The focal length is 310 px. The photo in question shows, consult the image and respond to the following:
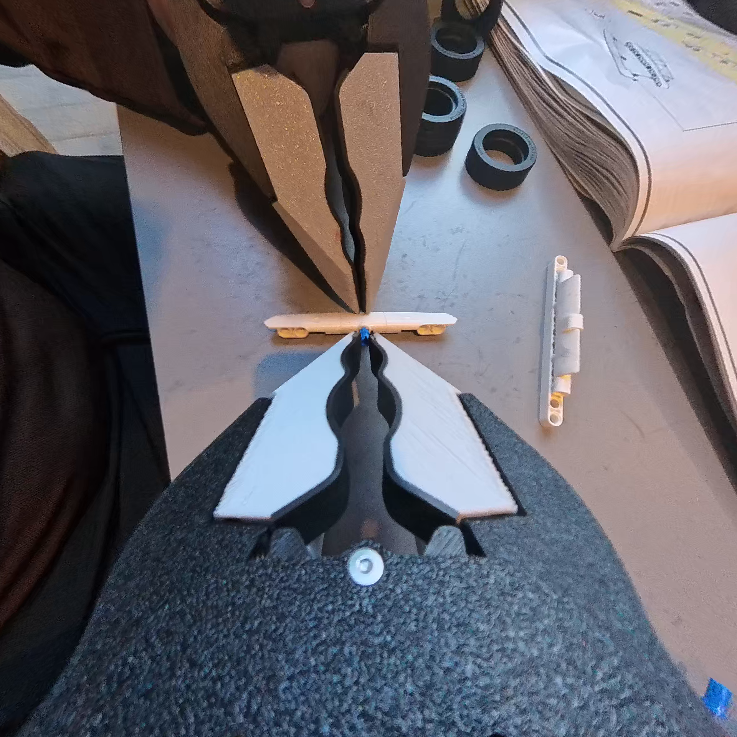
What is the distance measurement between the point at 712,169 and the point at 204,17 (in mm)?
268

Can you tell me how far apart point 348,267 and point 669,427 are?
0.624 ft

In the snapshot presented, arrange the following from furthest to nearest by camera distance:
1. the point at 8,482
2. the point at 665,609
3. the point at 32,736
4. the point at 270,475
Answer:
the point at 8,482 > the point at 665,609 > the point at 270,475 > the point at 32,736

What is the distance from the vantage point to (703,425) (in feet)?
0.55

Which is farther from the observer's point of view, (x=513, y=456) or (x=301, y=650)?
(x=513, y=456)

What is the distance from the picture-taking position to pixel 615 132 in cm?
18.0

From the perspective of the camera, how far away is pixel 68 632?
7.15 inches

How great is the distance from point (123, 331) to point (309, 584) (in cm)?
29.3

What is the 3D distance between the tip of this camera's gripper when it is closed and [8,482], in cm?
21.2

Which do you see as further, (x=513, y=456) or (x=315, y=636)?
(x=513, y=456)

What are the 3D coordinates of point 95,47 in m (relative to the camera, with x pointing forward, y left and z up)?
(0.160, 0.142, 0.167)

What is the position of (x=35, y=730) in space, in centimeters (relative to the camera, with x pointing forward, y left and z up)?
(3.9, 4.2, -4.6)

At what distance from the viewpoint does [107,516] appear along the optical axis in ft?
0.69

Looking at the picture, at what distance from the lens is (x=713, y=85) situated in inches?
7.85

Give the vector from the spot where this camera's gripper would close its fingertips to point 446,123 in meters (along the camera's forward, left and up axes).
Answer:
(0.038, -0.049, 0.137)

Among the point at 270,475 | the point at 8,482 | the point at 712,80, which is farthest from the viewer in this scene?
the point at 712,80

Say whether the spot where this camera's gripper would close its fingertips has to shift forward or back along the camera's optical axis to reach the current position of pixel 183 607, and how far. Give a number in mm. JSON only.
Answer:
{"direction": "back", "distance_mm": 106}

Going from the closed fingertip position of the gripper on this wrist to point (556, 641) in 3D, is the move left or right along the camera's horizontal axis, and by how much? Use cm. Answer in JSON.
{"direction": "right", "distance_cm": 2.7}

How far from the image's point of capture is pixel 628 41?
0.729 feet

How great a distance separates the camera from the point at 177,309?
0.16 meters

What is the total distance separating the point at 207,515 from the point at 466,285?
17.0 centimetres

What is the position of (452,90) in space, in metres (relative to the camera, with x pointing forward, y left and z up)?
(0.198, -0.054, 0.179)

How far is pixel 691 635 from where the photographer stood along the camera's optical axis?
0.14 metres

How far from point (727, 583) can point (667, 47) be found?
13.45 inches

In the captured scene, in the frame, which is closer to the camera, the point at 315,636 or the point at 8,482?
the point at 315,636

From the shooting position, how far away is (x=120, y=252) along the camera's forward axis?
0.28m

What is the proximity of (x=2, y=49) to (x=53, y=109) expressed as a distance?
54.59 inches
